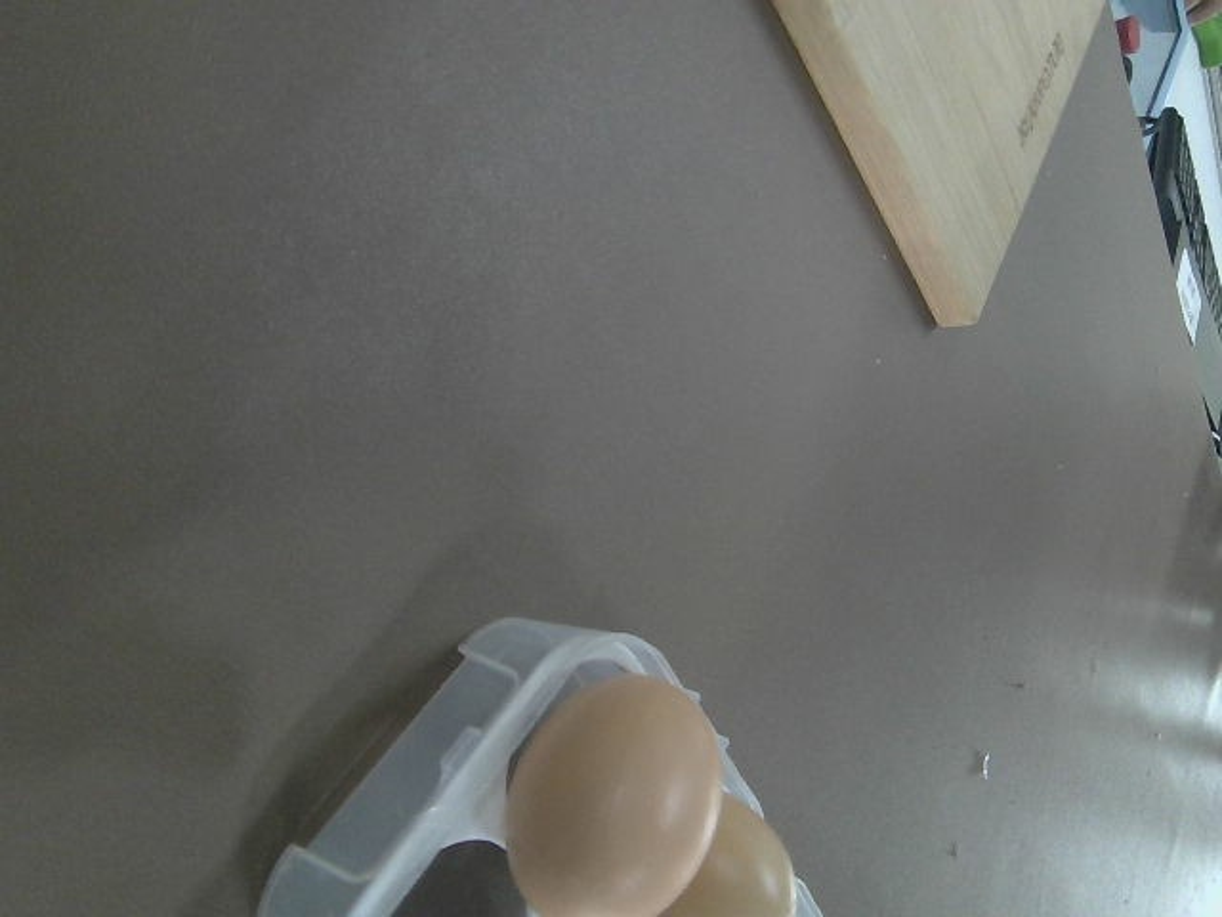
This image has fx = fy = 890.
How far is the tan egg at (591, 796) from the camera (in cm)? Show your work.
True span ≈ 4.2 cm
Edges: (508, 796), (720, 796)
Apparent span = 720 - 508 = 212 px
Depth = focal length · true span / apparent span = 890 · 4.2 / 212 = 17.6 cm
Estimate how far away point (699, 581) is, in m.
0.275
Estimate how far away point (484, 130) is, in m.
0.211
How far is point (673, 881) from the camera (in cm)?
16.5
